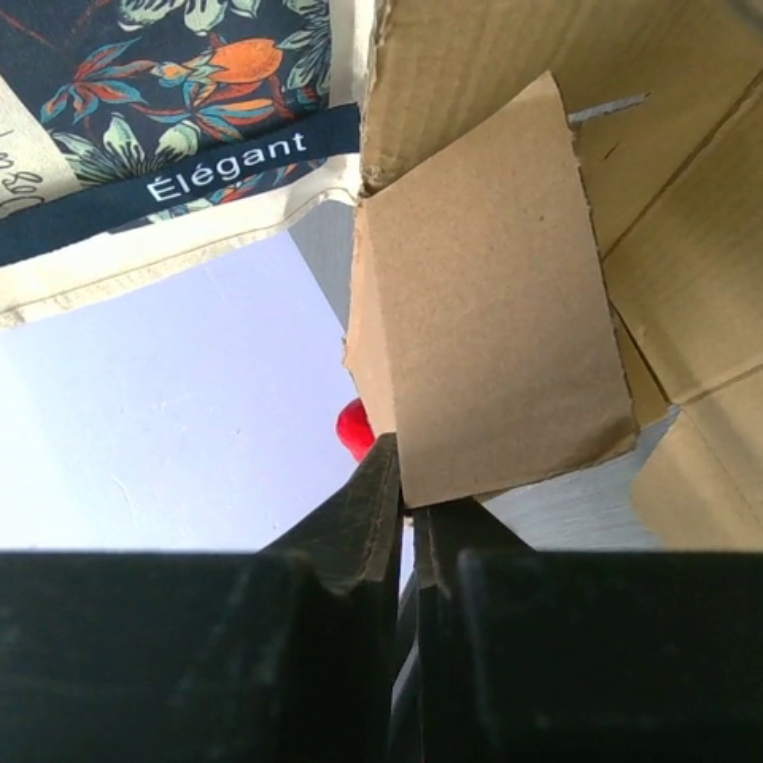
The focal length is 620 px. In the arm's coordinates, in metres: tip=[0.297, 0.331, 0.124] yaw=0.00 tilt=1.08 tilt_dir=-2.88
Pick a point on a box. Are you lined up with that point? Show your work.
Box: pixel (760, 210)
Spot straight below the gripper: (743, 281)
Offset right in the picture ≈ -0.008 m (measured parallel to the ground, though from here the point appears right of the landing spot)
Offset up in the picture ≈ 0.021 m
Picture right, in the arm's axes = (cos(yaw), sin(yaw)) = (cos(0.00), sin(0.00)) = (1.000, 0.000)
Picture up, in the arm's axes = (-sin(yaw), cos(yaw)) = (0.000, 1.000)
Move = offset right * picture right + offset up * picture up = -0.008 * (1.000, 0.000) + 0.021 * (0.000, 1.000) = (-0.008, 0.021) m
Target = tip + move = (0.297, 0.331) + (-0.008, 0.021) = (0.289, 0.352) m
Length of the move = sqrt((-0.008)^2 + 0.021^2) = 0.022 m
Lined up (within 0.02 m)? 0.022 >= 0.02, so no
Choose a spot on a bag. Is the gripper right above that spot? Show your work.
Bag: pixel (110, 143)
Spot straight below the gripper: (743, 281)
Offset right in the picture ≈ -0.228 m
Offset up in the picture ≈ -0.070 m (measured parallel to the ground, though from here the point appears above the landing spot)
Picture right, in the arm's axes = (cos(yaw), sin(yaw)) = (cos(0.00), sin(0.00)) = (1.000, 0.000)
Picture up, in the arm's axes = (-sin(yaw), cos(yaw)) = (0.000, 1.000)
Move = offset right * picture right + offset up * picture up = -0.228 * (1.000, 0.000) + (-0.070) * (0.000, 1.000) = (-0.228, -0.070) m
Target = tip + move = (0.297, 0.331) + (-0.228, -0.070) = (0.069, 0.261) m
Length of the move = sqrt((-0.228)^2 + (-0.070)^2) = 0.239 m
Lined up (within 0.02 m)? 0.239 >= 0.02, so no
